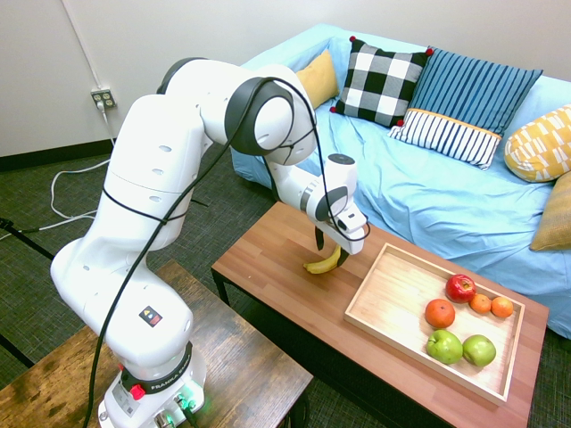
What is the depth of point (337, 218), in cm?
93.8
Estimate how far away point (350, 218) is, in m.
0.937
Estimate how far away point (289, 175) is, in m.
0.871
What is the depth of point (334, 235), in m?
1.014
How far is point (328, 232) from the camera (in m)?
1.030
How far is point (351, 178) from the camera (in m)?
0.882
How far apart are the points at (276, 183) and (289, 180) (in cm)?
3.3
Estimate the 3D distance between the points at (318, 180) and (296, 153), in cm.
22.0
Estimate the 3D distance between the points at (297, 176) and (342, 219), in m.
0.167
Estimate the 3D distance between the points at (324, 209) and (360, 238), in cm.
18.1
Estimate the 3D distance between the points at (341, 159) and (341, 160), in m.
0.005
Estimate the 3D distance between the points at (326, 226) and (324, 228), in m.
0.016
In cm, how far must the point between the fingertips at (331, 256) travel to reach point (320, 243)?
5.0
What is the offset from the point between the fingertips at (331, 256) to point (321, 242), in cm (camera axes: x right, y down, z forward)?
-3.0, -4.4, 0.0
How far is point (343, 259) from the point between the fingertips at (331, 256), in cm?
6.2
